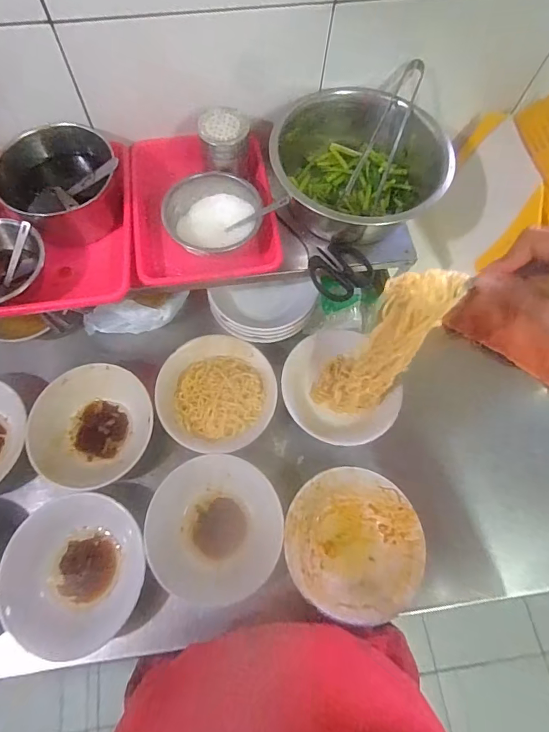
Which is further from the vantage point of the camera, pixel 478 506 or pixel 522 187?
pixel 478 506

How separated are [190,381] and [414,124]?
0.440 metres

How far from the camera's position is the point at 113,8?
1.221 ft

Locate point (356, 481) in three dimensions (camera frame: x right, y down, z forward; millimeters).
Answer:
(99, 138, 566)

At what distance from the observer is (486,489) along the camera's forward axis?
626 millimetres

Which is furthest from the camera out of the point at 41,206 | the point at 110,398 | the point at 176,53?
the point at 110,398

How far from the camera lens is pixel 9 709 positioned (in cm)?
121.6

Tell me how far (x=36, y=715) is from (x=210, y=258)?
1353 mm

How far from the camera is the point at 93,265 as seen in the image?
1.725 feet

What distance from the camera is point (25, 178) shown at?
19.76 inches

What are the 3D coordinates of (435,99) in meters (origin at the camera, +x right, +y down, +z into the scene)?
(0.220, -0.369, 0.566)

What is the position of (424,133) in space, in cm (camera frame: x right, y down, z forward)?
(18.5, -29.1, 51.6)

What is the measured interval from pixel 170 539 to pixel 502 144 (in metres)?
0.669

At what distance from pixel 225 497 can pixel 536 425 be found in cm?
43.6

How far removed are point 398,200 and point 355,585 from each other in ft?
1.554

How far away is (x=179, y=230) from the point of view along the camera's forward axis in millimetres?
517

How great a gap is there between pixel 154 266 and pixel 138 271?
0.025 meters

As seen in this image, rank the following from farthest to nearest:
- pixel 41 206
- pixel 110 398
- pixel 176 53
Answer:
pixel 110 398 > pixel 41 206 > pixel 176 53

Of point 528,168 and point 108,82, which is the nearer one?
point 108,82

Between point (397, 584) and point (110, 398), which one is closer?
point (397, 584)

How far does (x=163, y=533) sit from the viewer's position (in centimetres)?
54.5

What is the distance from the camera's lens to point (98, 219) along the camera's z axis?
515 mm

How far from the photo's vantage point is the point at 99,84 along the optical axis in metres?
0.463
